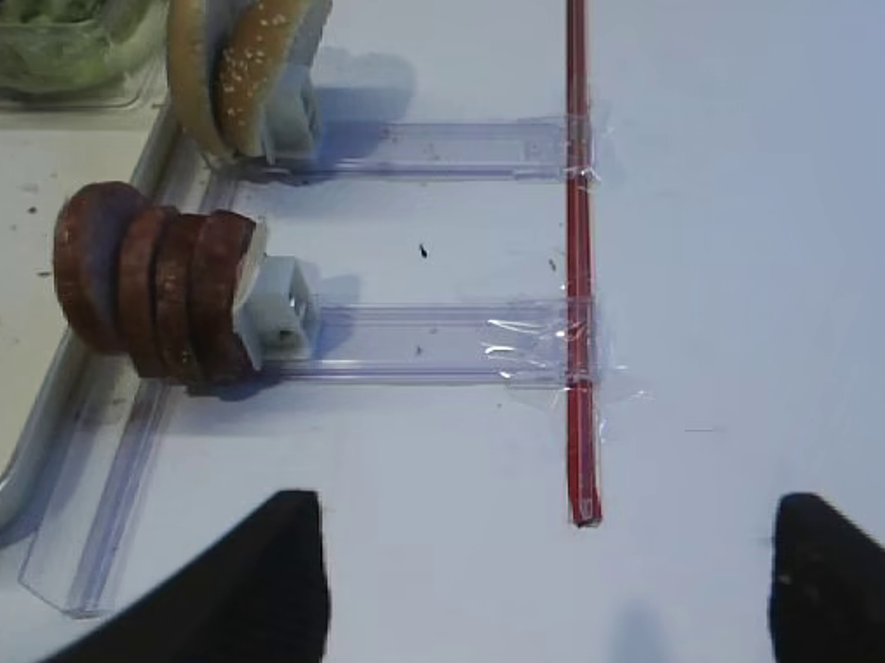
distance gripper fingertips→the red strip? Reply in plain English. From the end effector fingertips to the red strip it is 18.8 cm.
